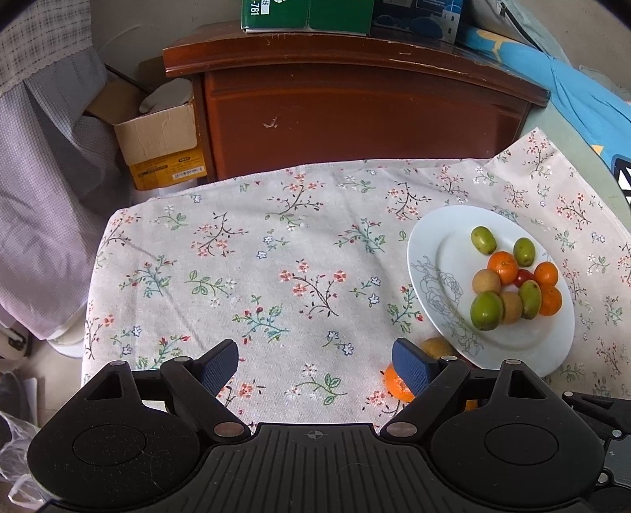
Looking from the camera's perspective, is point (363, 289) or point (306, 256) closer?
point (363, 289)

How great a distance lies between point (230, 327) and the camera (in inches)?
8.60

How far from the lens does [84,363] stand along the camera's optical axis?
7.09 inches

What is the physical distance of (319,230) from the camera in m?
0.28

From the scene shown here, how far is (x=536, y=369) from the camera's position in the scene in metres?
0.19

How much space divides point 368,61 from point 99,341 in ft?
1.14

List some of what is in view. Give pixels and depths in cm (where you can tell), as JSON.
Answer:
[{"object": "orange", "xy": [394, 385]}, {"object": "brown wooden cabinet", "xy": [355, 107], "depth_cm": 28.0}, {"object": "cardboard box", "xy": [162, 142], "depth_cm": 36.1}, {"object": "plate", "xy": [430, 253], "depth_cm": 26.4}]

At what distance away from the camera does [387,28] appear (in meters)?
0.37

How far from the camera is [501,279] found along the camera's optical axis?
0.784ft

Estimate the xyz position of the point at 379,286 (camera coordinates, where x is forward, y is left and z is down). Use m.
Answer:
(0.247, -0.054, 0.012)

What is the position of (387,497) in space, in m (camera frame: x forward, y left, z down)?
(0.039, -0.012, 0.039)

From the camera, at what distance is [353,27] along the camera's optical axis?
0.643ft

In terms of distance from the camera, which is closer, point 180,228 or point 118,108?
point 180,228

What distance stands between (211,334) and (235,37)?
0.25 metres

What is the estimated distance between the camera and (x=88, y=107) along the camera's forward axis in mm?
284

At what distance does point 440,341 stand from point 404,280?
73 millimetres

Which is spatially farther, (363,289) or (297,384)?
(363,289)

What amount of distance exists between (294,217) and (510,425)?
0.26m
